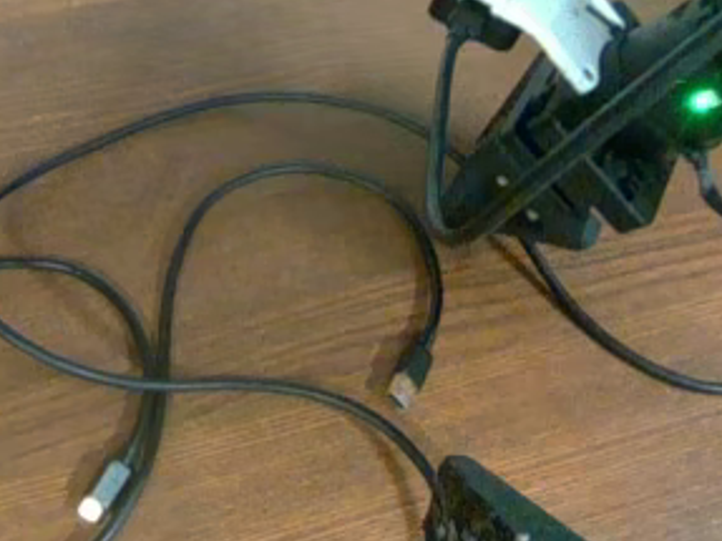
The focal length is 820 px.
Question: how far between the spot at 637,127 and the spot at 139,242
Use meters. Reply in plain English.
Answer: That's roughly 0.233m.

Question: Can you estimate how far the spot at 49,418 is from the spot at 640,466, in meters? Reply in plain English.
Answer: ~0.270m

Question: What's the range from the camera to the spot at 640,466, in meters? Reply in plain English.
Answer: Somewhere near 0.413m.

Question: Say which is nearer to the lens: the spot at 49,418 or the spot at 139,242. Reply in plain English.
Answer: Closer: the spot at 49,418

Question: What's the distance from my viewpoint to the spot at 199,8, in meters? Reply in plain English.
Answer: Approximately 0.507m.

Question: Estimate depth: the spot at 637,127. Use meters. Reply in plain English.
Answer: Close to 0.343m.

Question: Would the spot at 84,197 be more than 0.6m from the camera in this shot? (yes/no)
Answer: no

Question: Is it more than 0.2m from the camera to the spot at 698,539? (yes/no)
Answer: yes

